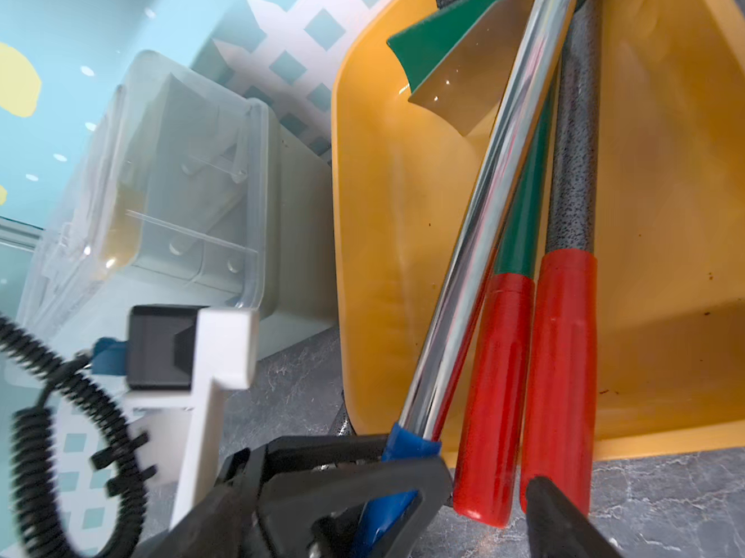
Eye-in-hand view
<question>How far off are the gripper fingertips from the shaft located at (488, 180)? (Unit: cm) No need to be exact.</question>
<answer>My estimate: 15 centimetres.</answer>
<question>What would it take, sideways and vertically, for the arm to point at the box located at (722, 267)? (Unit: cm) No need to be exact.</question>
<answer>You'd go 18 centimetres right and 1 centimetre up.</answer>
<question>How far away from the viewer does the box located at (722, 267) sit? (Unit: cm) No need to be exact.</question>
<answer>20 centimetres from the camera.</answer>
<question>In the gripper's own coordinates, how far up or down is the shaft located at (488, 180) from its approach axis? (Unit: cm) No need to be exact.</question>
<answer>Move 5 centimetres up.</answer>
